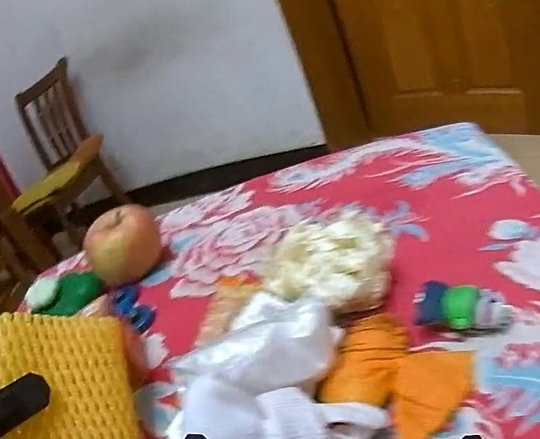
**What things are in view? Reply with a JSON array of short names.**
["apple-like fruit", "yellow textured item", "crumpled cream item", "white crumpled item", "orange crumpled item", "small green and blue toy-like object", "floral tablecloth", "wooden chair", "wooden door"]

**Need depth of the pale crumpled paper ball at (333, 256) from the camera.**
roughly 21.6 centimeters

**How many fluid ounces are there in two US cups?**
16 US fluid ounces

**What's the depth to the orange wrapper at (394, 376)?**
roughly 16.8 centimeters

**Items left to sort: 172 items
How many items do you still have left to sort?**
I still have 172 items left to sort.

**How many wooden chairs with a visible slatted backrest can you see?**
I can see one wooden chair with a slatted backrest.

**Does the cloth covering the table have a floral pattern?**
Yes, it does.

